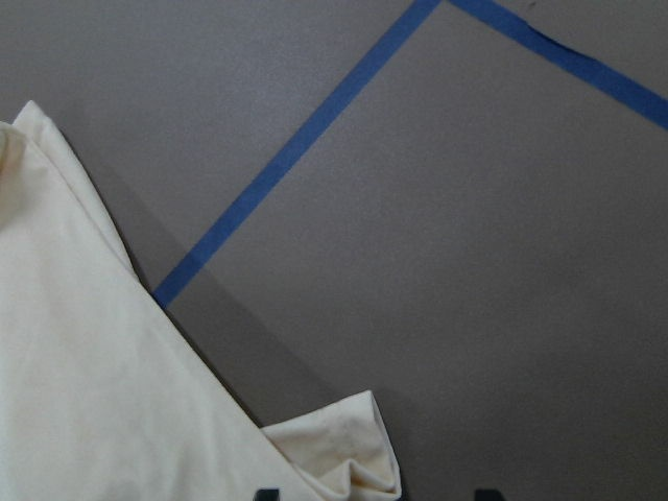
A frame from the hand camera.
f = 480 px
For this image, determine the depth of the surface at (50, 344). In inches, please.

8.1 in

For this image, determine the depth of the surface at (159, 365). In inches, please.

7.5 in

For this image, determine the depth of the surface at (318, 455). In inches, please.

7.0 in

For this image, determine the depth of the surface at (574, 377). In inches, please.

6.4 in

For this image, determine the depth of the surface at (541, 196). In inches, please.

7.1 in

For this image, determine the depth of the surface at (311, 134). In inches, please.

8.3 in

Tell me the distance between the camera and the surface at (582, 76). In inches, please.

7.3 in

